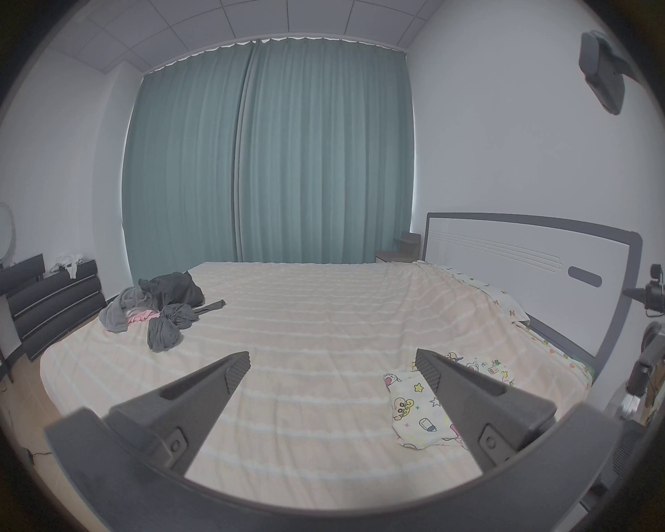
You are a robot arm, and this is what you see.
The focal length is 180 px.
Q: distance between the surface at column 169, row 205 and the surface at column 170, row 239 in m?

0.36

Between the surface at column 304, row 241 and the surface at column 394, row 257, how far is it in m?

0.87

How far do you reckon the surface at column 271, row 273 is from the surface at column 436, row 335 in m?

1.02

